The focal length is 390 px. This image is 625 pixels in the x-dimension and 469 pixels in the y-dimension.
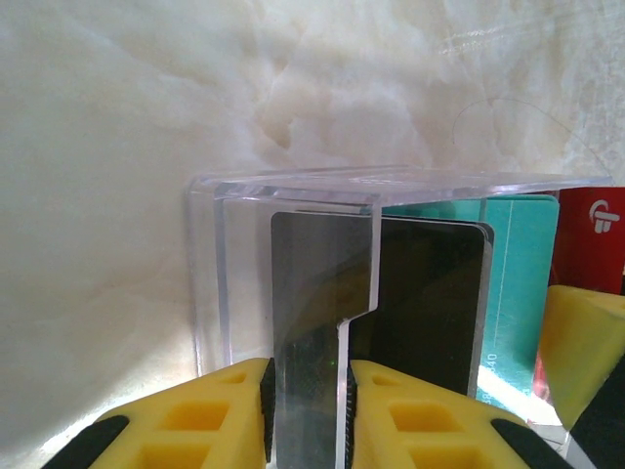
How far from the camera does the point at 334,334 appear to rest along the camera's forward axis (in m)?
0.082

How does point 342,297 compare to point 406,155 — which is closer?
point 342,297

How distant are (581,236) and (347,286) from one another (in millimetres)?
92

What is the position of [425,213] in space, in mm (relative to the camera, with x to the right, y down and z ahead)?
(33, -7, 106)

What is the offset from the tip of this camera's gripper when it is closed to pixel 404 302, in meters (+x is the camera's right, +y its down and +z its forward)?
(0.023, -0.018, 0.000)

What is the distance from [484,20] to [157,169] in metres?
0.169

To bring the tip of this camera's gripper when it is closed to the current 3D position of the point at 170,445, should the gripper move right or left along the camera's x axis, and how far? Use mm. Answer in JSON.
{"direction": "left", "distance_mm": 21}

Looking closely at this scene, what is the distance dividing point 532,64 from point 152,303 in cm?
23.9

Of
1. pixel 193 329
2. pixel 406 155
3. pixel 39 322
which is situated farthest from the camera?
pixel 406 155

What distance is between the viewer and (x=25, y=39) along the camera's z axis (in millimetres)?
71

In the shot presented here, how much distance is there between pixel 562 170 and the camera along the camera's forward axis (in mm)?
285

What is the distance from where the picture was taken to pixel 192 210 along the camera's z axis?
98 mm

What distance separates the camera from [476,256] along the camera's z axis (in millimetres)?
87

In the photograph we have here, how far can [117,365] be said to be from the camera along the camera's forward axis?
0.302 ft

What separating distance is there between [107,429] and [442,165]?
0.160m

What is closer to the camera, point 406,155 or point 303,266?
point 303,266

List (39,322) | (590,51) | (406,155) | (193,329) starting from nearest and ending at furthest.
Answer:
(39,322), (193,329), (406,155), (590,51)

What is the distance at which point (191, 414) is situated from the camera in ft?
0.232

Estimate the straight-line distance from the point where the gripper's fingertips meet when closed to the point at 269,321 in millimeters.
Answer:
31

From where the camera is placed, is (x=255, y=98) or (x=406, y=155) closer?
(x=255, y=98)

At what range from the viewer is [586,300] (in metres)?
0.105

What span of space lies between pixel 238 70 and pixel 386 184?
0.068m

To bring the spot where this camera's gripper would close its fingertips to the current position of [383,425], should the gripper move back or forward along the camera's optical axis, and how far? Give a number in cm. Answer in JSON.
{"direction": "back", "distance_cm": 3.2}

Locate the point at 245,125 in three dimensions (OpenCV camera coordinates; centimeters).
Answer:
(-1.6, -3.0, 10.4)

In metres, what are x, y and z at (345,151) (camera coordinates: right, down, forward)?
(0.013, -0.029, 0.130)

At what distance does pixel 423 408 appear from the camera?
0.230 ft
